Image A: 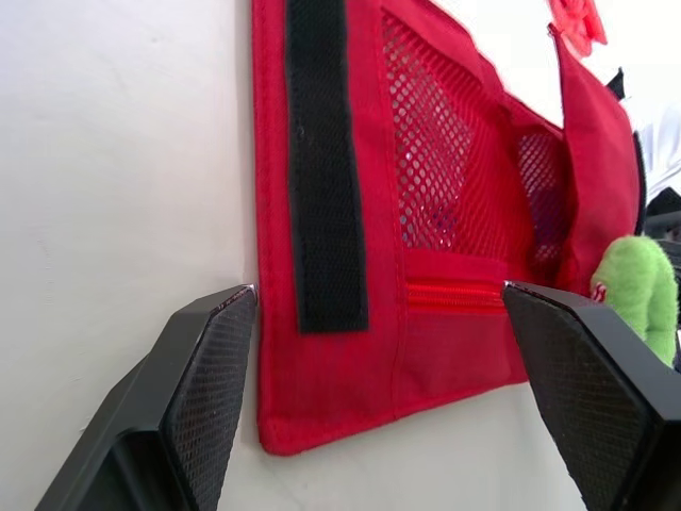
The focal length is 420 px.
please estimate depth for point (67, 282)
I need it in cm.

approx. 8.1 cm

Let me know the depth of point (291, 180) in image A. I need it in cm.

approx. 11.3 cm

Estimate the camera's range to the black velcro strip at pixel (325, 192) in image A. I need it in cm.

approx. 11.8 cm

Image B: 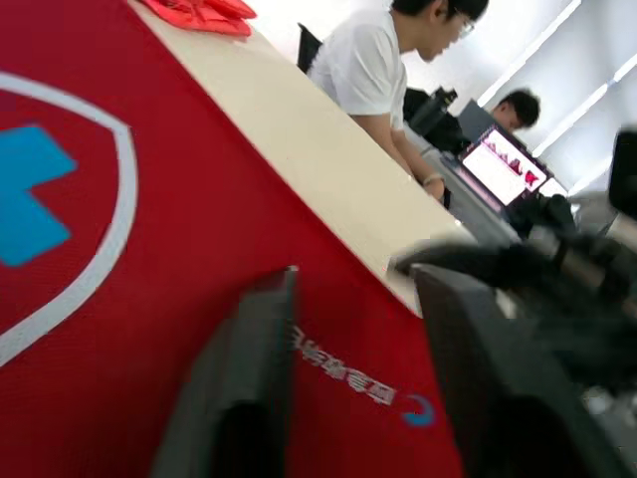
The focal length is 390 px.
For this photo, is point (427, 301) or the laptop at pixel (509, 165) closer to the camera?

point (427, 301)

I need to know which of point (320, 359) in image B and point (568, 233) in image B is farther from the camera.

point (568, 233) in image B

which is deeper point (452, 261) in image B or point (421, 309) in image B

point (452, 261) in image B

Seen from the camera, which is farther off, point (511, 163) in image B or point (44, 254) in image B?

point (511, 163) in image B

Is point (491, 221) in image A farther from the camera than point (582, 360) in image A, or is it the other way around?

point (491, 221) in image A

